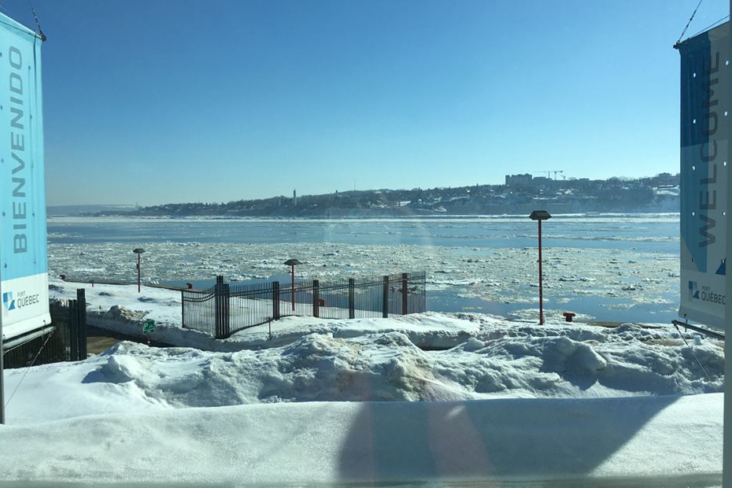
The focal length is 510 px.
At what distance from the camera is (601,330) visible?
423 inches

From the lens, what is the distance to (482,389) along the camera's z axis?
6.38m

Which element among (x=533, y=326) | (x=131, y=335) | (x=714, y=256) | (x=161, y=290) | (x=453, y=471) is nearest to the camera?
(x=453, y=471)

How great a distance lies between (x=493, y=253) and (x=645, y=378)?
35.9m

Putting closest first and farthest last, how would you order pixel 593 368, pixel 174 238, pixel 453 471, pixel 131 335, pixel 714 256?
pixel 453 471, pixel 714 256, pixel 593 368, pixel 131 335, pixel 174 238

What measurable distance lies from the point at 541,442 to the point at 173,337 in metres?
11.5

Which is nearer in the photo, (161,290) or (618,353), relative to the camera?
(618,353)

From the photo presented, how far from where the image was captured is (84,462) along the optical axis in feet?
11.1

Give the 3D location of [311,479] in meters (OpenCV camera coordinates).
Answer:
(-0.36, 1.55, 3.32)

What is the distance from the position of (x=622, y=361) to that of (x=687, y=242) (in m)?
2.52

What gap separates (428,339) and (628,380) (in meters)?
5.73

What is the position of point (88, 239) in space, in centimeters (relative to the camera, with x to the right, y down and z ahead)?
(-3880, -60, 7098)

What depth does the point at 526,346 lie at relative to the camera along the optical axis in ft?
25.2

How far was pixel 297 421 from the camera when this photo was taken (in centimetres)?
393

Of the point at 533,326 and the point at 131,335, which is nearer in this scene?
the point at 533,326

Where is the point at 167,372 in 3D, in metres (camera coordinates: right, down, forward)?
(-2.78, 1.80, 7.10)

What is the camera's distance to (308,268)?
33.3 meters

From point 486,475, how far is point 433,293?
66.1ft

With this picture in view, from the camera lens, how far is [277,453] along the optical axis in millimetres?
3567

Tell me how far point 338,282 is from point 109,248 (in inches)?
1603

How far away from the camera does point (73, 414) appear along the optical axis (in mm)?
5580

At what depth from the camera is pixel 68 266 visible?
3698 cm
